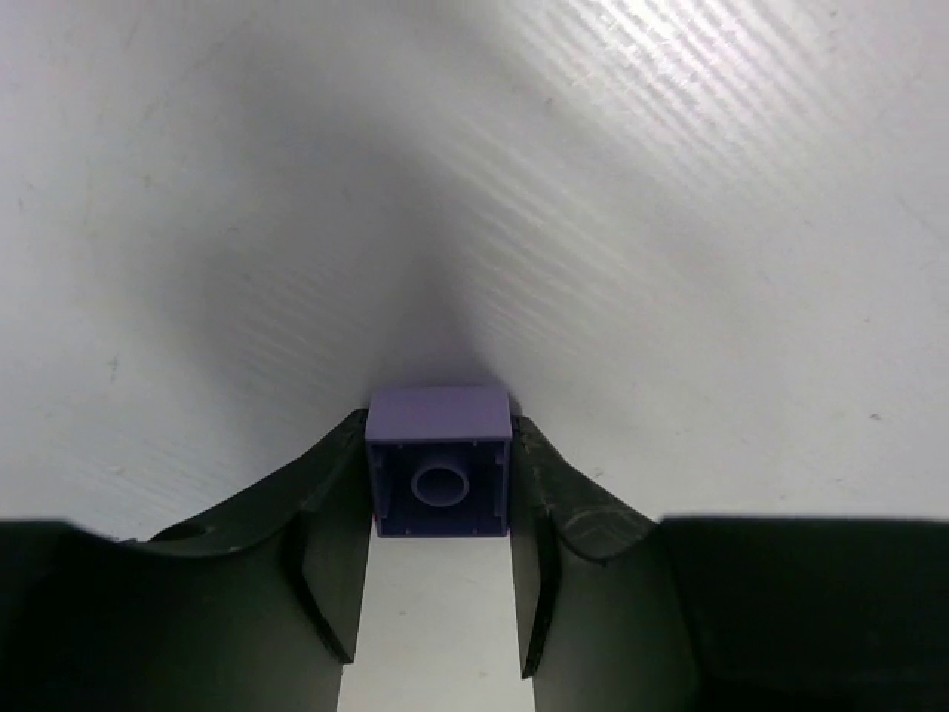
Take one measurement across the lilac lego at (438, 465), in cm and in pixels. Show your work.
Real size ~ 3.5 cm
Edges: (438, 387), (438, 536)
Size in the image = 536 - 387 = 149 px
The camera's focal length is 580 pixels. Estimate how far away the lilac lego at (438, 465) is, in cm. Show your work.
Distance = focal length * real size / size in the image = 580 * 3.5 / 149 = 13.6 cm
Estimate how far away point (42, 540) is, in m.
0.036
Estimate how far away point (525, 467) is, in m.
0.106
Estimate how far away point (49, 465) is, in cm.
15.8
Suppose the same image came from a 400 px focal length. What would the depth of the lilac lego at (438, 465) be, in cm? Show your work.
Distance = focal length * real size / size in the image = 400 * 3.5 / 149 = 9.4 cm
